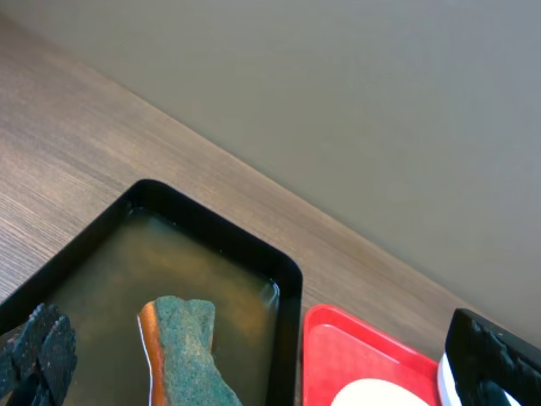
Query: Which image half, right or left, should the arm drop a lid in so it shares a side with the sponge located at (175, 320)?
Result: left
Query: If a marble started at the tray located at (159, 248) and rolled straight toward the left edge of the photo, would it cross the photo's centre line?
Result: no
